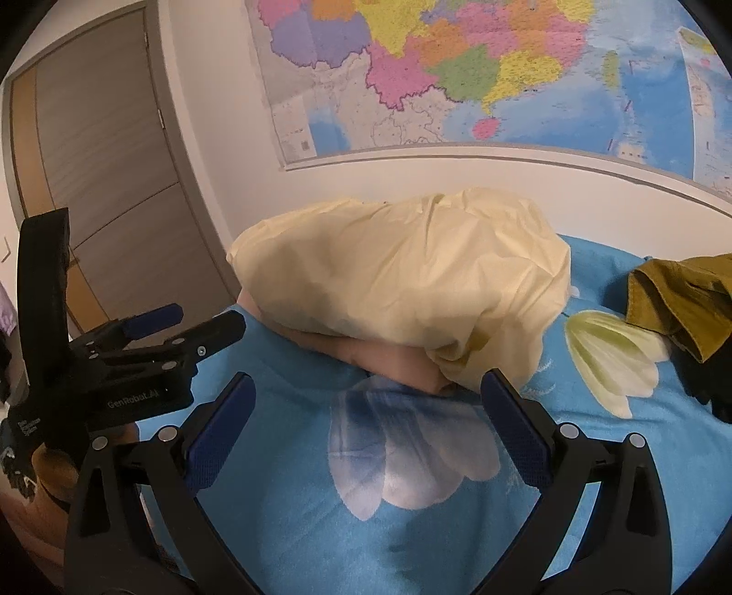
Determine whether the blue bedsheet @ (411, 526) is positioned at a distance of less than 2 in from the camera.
no
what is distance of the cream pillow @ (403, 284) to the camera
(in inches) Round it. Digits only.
8
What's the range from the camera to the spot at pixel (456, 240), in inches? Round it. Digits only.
8
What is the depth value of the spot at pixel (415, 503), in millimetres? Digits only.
149
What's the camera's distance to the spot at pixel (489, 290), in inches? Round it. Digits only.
7
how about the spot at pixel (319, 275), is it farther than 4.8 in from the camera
yes
